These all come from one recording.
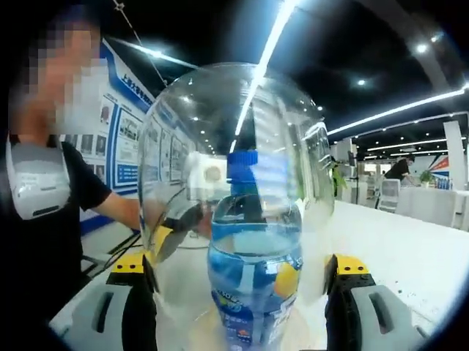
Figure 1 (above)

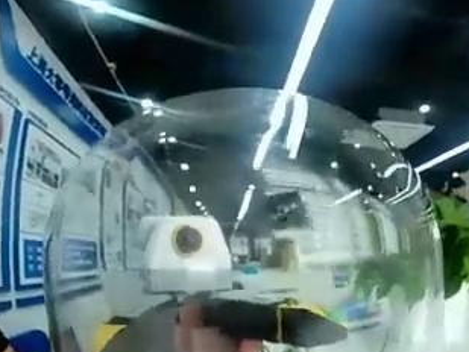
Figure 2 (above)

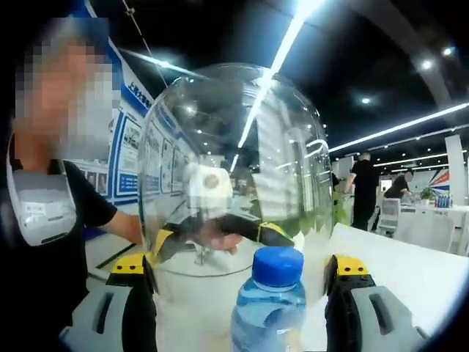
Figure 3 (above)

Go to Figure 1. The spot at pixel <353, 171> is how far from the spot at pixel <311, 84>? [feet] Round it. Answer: 8
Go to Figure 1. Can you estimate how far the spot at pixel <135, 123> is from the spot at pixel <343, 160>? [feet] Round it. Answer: 16
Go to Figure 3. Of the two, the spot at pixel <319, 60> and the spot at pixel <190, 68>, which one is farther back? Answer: spot at pixel <190, 68>
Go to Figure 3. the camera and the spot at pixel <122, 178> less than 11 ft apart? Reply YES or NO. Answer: YES
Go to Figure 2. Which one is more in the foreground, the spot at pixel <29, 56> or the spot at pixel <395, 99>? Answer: spot at pixel <29, 56>
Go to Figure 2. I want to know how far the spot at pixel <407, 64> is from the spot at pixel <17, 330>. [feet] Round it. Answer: 13
